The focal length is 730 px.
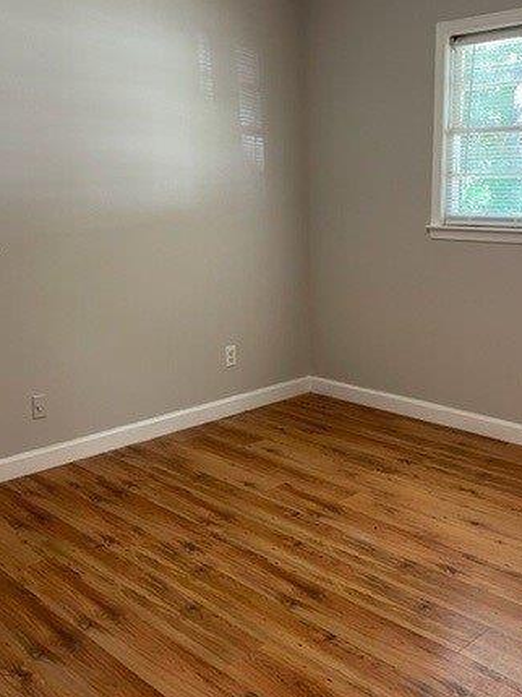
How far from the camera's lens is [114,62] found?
3.90 m

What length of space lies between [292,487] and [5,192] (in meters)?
1.96

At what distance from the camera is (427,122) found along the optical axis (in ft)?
13.5

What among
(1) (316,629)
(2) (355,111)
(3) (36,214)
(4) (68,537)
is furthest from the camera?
(2) (355,111)

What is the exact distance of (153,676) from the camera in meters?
2.20

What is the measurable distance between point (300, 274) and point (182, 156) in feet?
3.87

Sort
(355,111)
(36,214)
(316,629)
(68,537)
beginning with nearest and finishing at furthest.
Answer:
(316,629)
(68,537)
(36,214)
(355,111)

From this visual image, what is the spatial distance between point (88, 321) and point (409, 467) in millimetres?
1859

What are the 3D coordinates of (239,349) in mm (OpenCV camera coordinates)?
(-136, 8, 4696)

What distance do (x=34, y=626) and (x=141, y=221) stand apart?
90.9 inches

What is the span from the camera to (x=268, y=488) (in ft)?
11.6

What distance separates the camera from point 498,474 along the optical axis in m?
3.60

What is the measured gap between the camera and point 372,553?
113 inches

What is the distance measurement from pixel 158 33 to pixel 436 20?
4.87 ft

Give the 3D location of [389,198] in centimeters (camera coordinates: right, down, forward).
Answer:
(77, -89, 439)

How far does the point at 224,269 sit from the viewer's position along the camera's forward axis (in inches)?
179

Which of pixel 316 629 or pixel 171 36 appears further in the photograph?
pixel 171 36

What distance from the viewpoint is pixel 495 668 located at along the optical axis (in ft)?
7.10

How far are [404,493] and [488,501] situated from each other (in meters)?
0.39

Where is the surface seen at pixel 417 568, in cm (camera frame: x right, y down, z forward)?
(60, 85, 276)

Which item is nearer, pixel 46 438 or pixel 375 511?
pixel 375 511

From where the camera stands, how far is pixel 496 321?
13.0 feet
